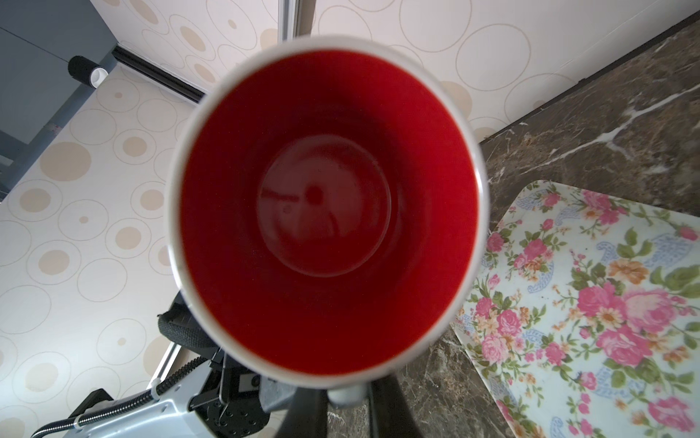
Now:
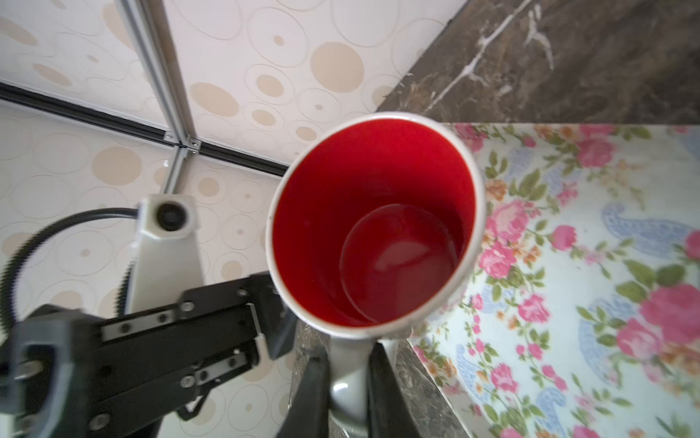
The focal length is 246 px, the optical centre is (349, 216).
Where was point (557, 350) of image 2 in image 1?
out of view
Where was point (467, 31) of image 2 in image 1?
[610, 98]
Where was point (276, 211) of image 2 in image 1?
moved
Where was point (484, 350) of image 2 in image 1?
[592, 434]
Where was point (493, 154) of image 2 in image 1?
[632, 234]
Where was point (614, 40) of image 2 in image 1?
out of view
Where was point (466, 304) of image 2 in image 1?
[572, 378]
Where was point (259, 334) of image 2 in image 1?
moved
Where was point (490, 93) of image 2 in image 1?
[635, 169]
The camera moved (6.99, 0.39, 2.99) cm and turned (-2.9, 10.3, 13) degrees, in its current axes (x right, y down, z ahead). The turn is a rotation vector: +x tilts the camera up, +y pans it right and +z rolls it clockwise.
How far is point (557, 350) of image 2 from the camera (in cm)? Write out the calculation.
In image 1: out of view, so can't triangulate
Depth ≈ 15.3 cm
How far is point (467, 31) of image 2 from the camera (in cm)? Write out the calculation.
In image 1: (610, 98)
Lens distortion: small, but non-square pixels can throw off triangulation
Depth ≈ 29.1 cm
